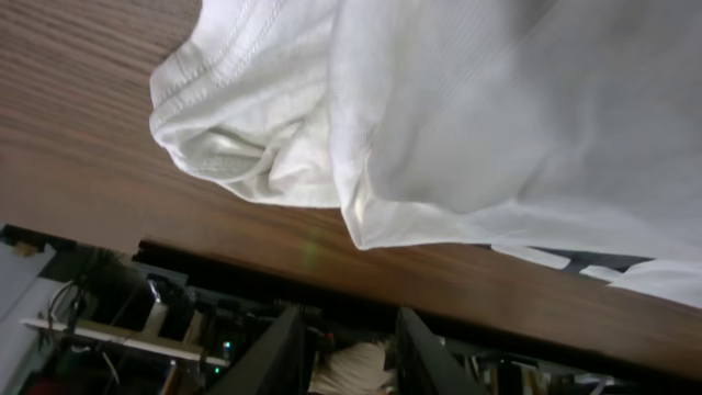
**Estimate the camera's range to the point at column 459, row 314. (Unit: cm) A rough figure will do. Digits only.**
34

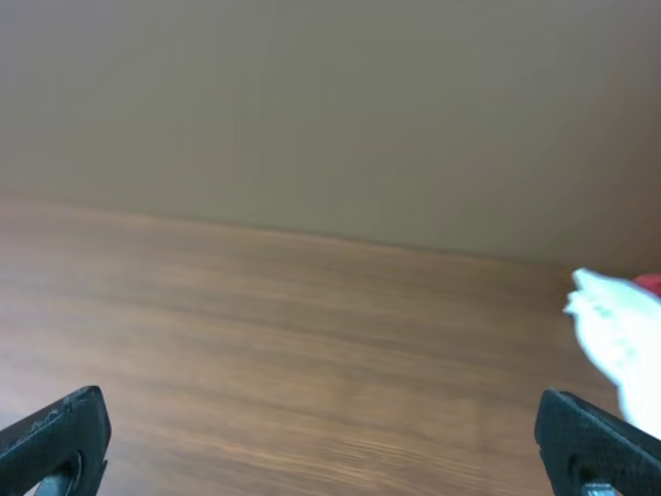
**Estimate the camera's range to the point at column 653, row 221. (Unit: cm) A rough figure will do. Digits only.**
55

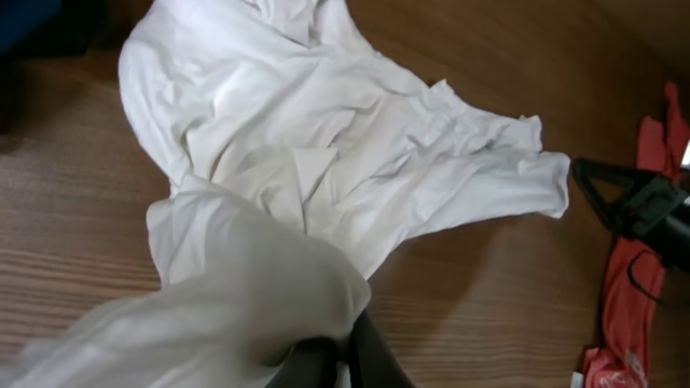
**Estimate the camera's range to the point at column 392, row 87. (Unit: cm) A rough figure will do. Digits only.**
38

